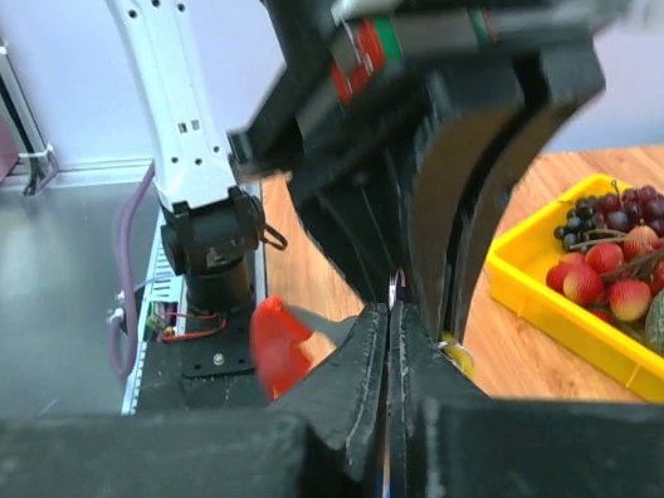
[request] Give me the depth of the point at (x=249, y=218). (in inches)
[reply] 19.3 inches
[request] How far into the scene is the point at (x=551, y=38), counting from the camera? (in inches)
[reply] 4.5 inches
[request] What distance separates the point at (x=224, y=194) from the camera? (in inches)
[reply] 18.8 inches
